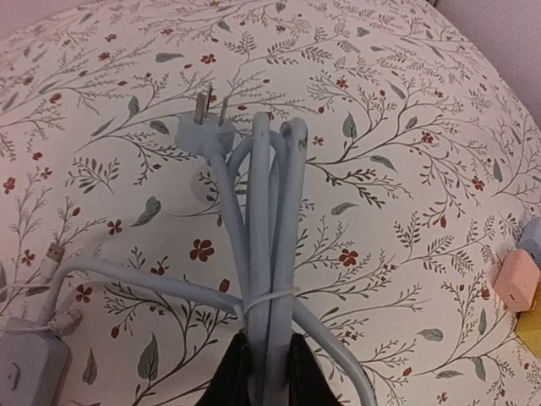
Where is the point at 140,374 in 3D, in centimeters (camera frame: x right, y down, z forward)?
(-8.3, 11.4, 15.2)

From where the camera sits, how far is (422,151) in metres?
0.255

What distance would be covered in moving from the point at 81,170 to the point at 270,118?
170mm

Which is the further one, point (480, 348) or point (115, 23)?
point (115, 23)

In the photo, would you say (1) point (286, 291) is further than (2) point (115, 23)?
No

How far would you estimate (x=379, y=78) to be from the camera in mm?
295

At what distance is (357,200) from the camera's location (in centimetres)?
22.3

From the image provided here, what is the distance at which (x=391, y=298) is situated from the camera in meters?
0.192

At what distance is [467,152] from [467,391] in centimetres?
24.2

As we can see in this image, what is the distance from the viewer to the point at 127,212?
19.7 centimetres

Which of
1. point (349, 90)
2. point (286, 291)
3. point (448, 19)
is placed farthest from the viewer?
point (448, 19)

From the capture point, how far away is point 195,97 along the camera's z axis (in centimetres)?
25.0

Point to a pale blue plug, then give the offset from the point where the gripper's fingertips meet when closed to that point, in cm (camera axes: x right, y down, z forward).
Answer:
[205,128], offset (-3.5, -9.2, 6.5)

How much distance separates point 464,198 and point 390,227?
3.94 inches

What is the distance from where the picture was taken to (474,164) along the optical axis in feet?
0.855

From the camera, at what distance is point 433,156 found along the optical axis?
0.255 meters

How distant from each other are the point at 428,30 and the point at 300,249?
44.8 cm

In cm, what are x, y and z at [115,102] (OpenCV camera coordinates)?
(-14.6, -9.2, 24.0)
